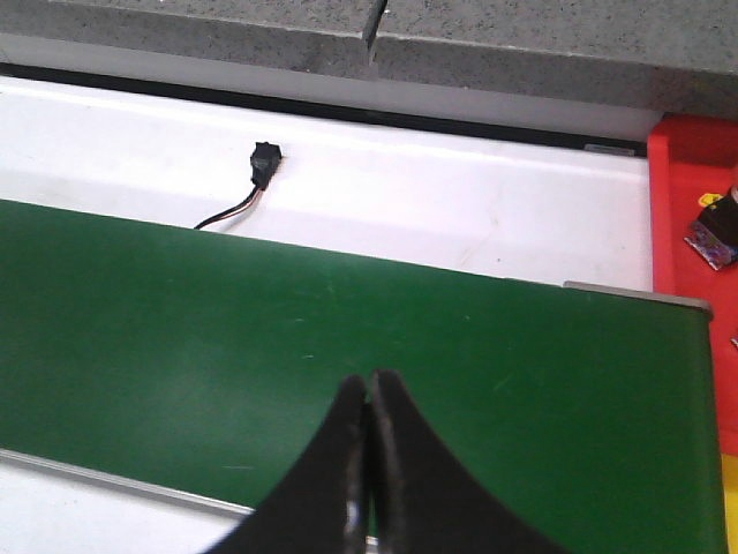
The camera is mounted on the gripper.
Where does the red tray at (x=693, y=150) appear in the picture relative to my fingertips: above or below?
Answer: In the picture, the red tray at (x=693, y=150) is above the fingertips.
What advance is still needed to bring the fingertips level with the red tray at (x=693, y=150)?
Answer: The red tray is 33.9 centimeters ahead.
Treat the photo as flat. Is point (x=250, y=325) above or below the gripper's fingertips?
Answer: Point (x=250, y=325) appears above the gripper's fingertips in the photo.
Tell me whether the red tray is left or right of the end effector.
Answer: Right, as far as I can tell.
